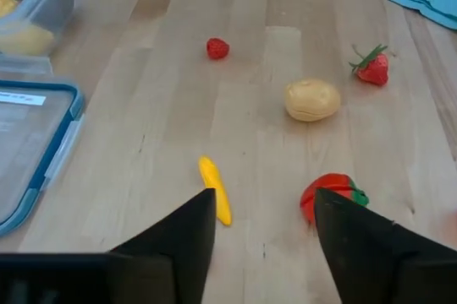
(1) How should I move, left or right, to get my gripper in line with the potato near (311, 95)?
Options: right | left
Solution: right
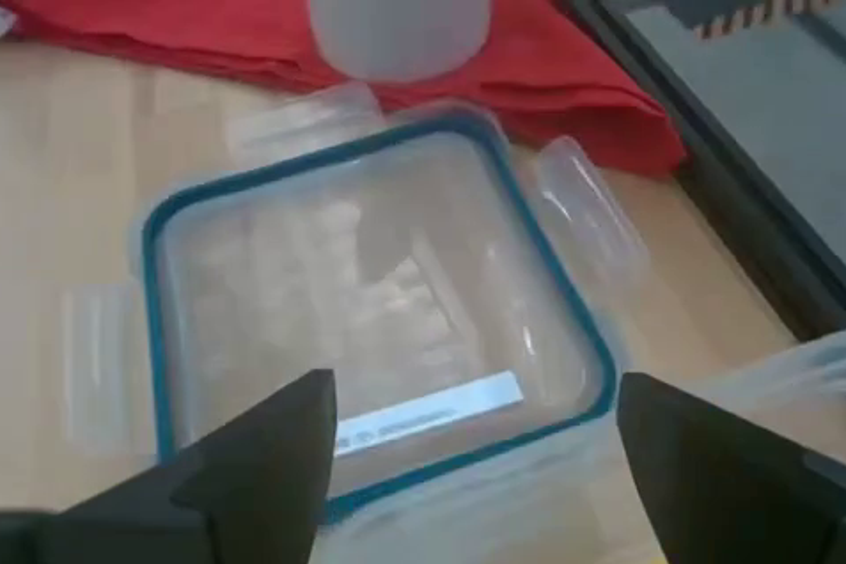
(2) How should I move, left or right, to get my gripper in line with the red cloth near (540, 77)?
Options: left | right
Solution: right
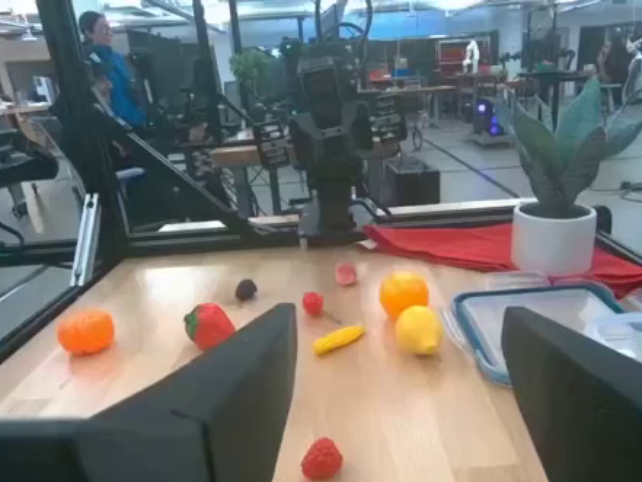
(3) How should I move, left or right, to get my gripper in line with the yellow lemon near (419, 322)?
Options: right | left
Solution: right
